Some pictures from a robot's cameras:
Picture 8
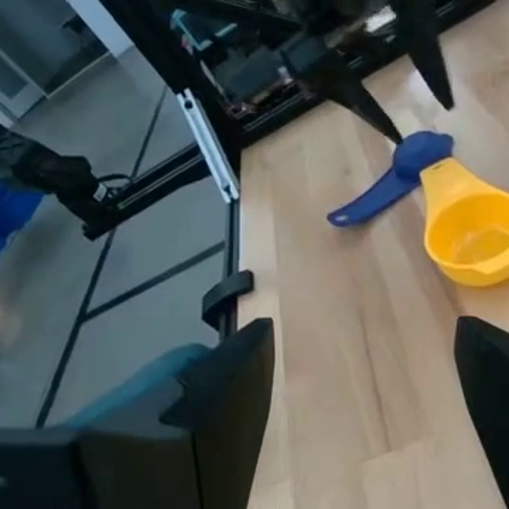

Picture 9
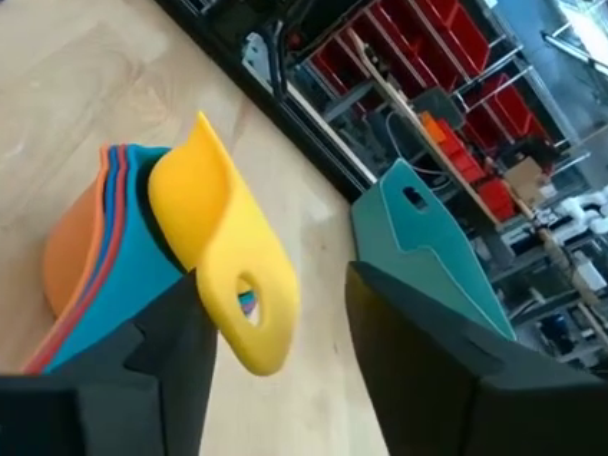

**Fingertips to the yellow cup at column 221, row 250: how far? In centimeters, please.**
1.7 cm

